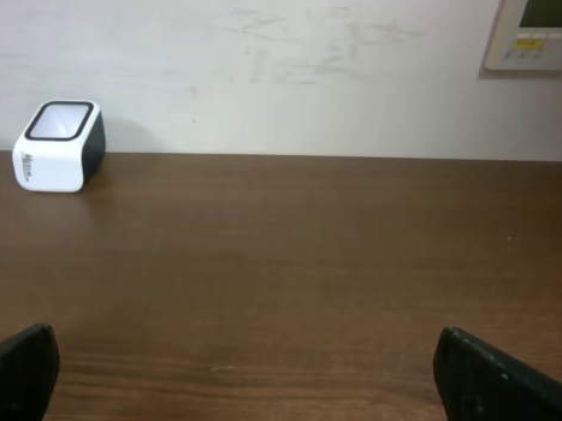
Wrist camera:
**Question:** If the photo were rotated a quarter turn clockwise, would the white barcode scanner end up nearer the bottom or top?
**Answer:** top

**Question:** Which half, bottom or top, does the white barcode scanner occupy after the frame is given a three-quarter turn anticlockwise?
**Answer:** top

